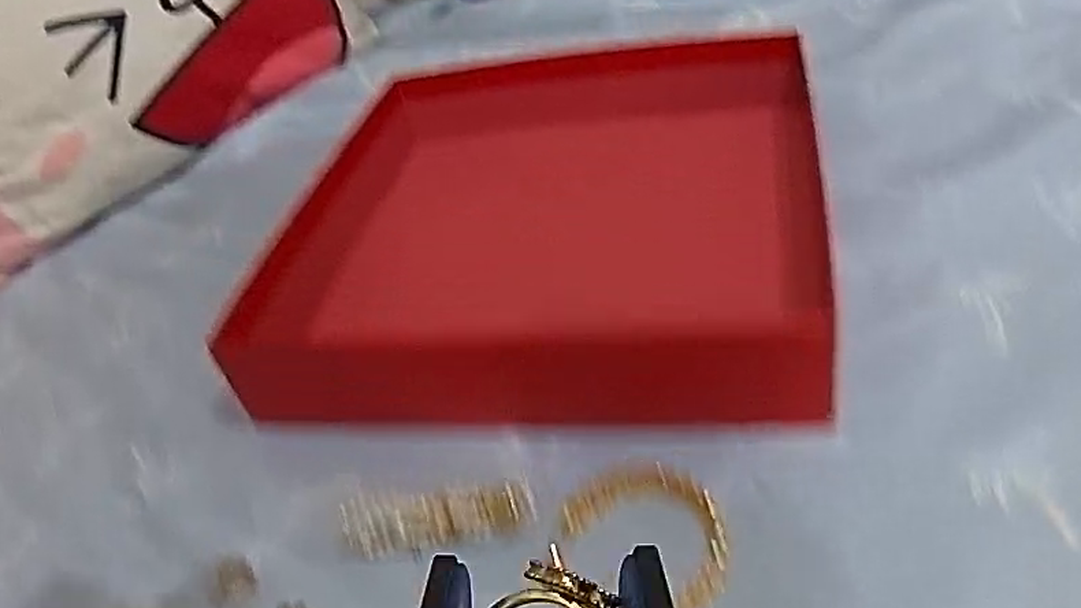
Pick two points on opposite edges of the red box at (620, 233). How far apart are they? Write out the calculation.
Physical size ~ 25.6 cm
Edge pixels: (272, 243), (826, 228)
Size in the image = sqrt((826 - 272)**2 + (243 - 228)**2) = 554 px
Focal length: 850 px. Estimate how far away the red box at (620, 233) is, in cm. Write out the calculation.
Distance from the camera = focal length * physical size / size in the image = 850 * 25.6 / 554 = 39.3 cm
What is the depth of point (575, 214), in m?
0.42
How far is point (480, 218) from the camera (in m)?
0.44
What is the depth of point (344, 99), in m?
0.57
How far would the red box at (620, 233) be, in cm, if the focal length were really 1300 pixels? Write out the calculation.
Distance from the camera = focal length * physical size / size in the image = 1300 * 25.6 / 554 = 60.1 cm
